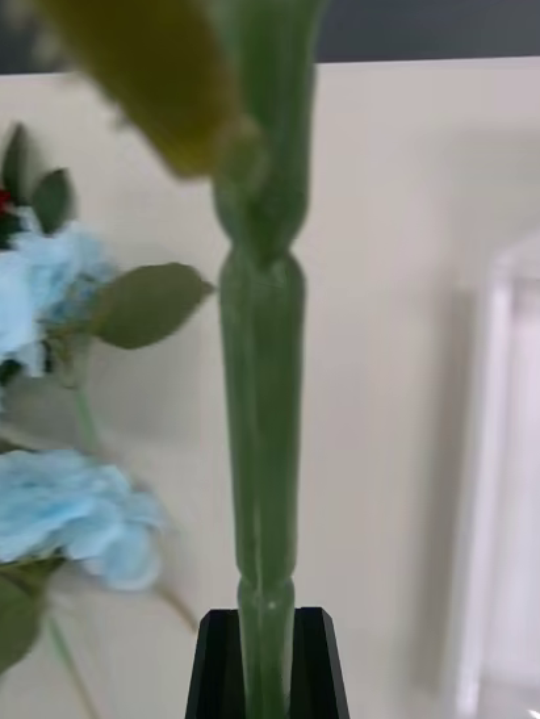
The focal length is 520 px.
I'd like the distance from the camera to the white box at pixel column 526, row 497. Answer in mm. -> 350 mm.
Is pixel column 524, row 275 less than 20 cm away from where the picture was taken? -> No.
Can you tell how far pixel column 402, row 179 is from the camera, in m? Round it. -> 0.39 m.
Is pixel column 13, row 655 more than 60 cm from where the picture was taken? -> No.
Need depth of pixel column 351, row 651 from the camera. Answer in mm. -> 361 mm.
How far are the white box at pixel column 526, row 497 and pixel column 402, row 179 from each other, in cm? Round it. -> 24 cm.
